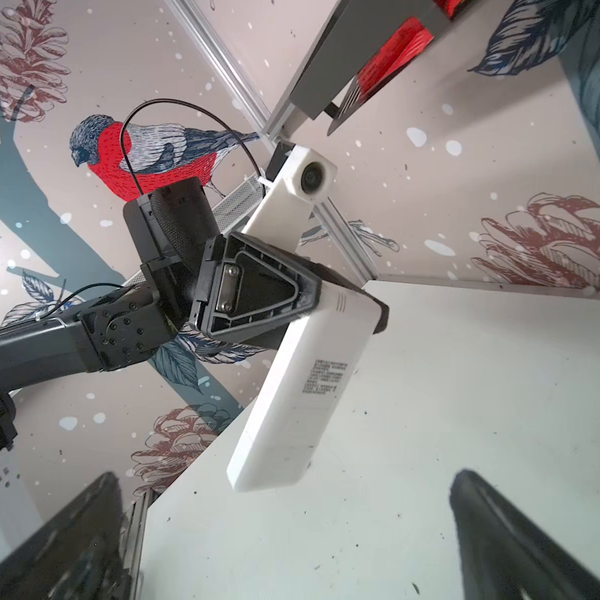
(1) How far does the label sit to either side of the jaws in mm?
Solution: The TCP must translate sideways to align with the label, by 23 millimeters right.
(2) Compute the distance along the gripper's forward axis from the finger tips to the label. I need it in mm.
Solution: To be level with the label, the gripper must still advance 93 millimeters.
